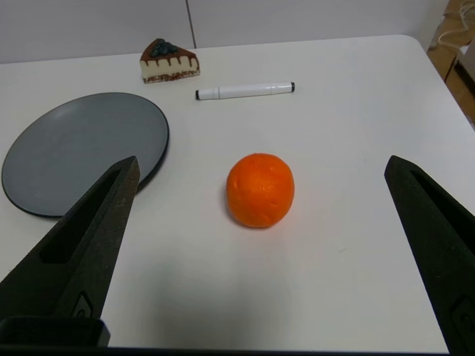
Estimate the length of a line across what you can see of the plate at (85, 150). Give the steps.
Physical size ≈ 22.5 cm
Edges: (1, 182), (166, 121)
Size in the image = √((166 - 1)² + (182 - 121)²) = 176 px
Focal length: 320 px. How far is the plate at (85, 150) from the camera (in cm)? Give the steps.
Distance = focal length · physical size / size in the image = 320 · 22.5 / 176 = 40.9 cm
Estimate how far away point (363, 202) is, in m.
0.377
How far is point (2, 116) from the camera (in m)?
0.520
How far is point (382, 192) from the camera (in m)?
0.383
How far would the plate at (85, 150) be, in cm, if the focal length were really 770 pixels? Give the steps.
Distance = focal length · physical size / size in the image = 770 · 22.5 / 176 = 98.4 cm
